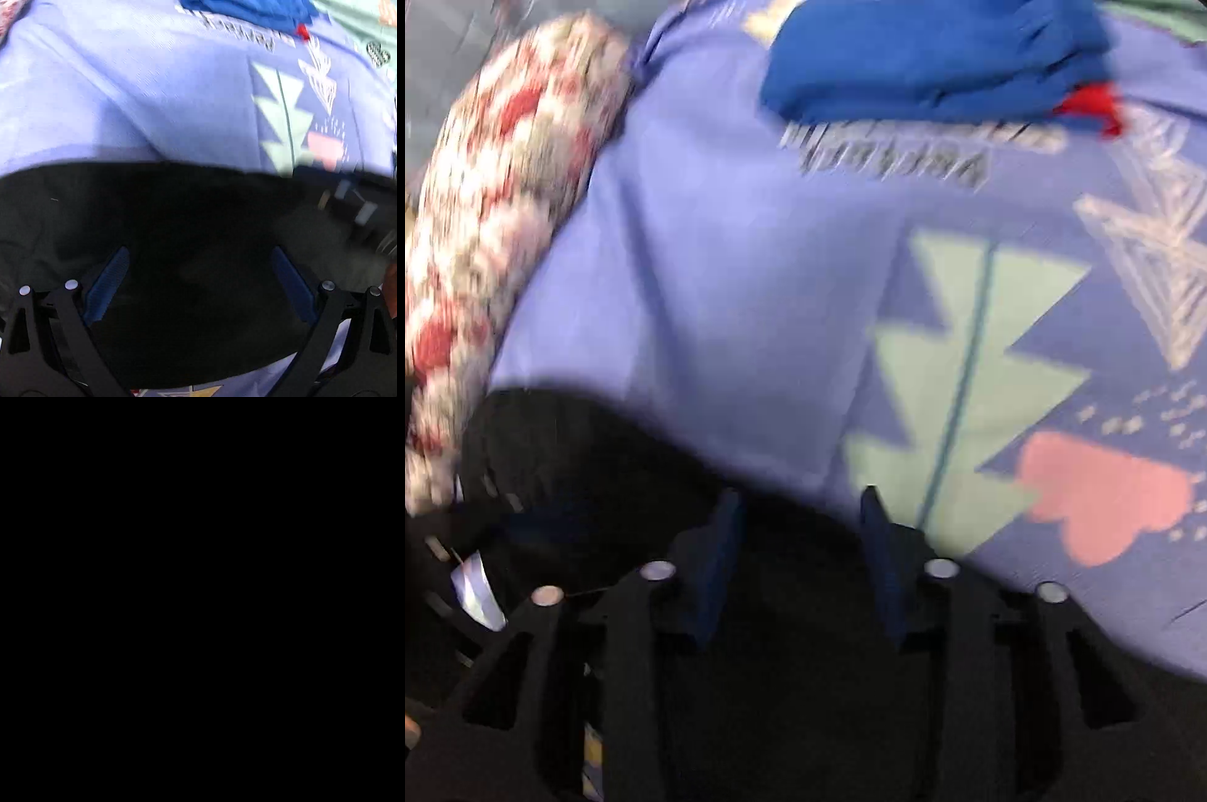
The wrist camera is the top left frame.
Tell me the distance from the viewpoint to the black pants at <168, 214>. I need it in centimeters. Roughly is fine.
14 centimeters

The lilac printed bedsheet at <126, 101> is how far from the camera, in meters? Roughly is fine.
0.12 meters

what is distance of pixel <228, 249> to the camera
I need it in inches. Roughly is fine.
5 inches

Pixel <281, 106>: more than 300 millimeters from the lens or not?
No

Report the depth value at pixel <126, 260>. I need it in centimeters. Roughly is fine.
11 centimeters

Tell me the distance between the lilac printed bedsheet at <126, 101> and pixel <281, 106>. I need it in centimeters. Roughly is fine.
15 centimeters

